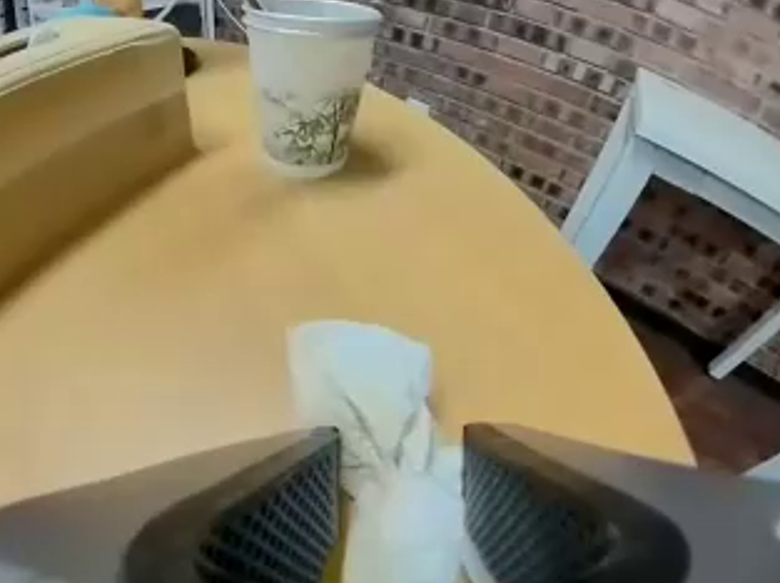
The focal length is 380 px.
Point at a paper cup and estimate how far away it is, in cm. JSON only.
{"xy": [312, 85], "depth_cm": 19.0}
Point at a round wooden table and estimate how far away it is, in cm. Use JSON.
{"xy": [78, 362], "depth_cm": 12.1}
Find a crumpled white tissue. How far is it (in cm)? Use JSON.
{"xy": [375, 437], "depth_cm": 10.9}
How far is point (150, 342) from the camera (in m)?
0.14
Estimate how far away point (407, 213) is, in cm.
22.1
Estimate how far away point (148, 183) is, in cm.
20.4
